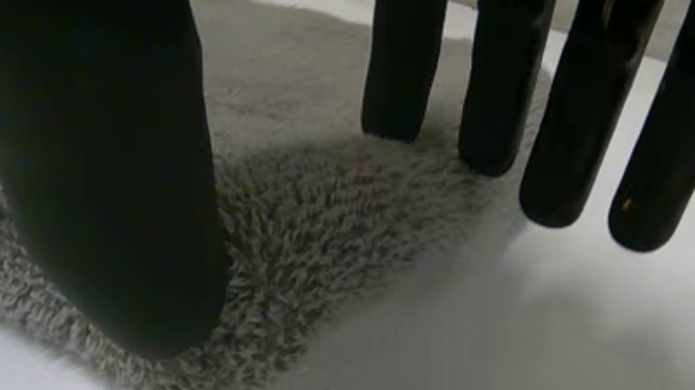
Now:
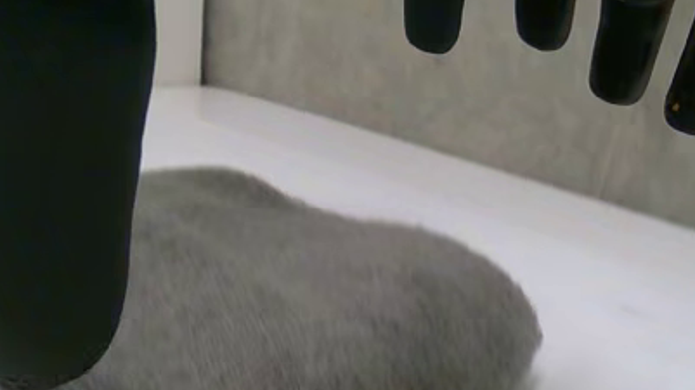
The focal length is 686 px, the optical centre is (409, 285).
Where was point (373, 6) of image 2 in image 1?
out of view
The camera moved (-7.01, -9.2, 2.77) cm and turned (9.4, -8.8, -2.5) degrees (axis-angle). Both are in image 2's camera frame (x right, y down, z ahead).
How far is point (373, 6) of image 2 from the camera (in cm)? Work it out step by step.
In image 1: out of view, so can't triangulate
Depth by eye ≈ 76.1 cm
